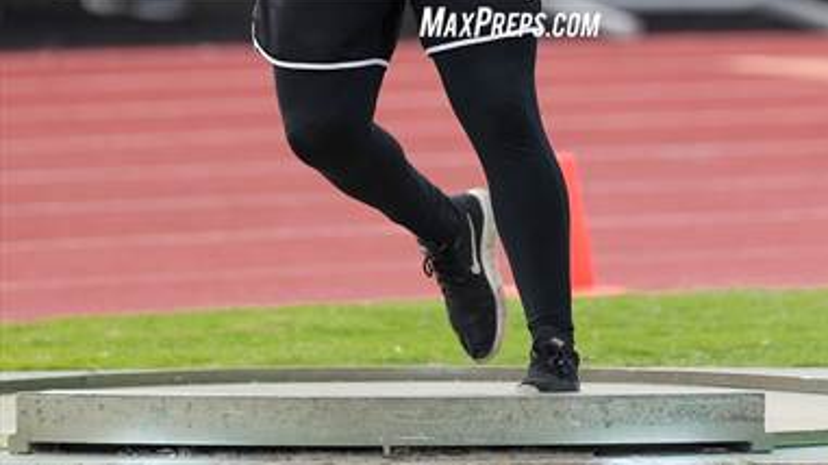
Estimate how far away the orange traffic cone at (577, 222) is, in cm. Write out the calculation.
Edges: (570, 153), (585, 293)
Real size ≈ 38.7 cm
Apparent size = √((585 - 570)² + (293 - 153)²) = 141 px
Focal length ≈ 3460 px
Depth = focal length × real size / apparent size = 3460 × 38.7 / 141 = 949.7 cm
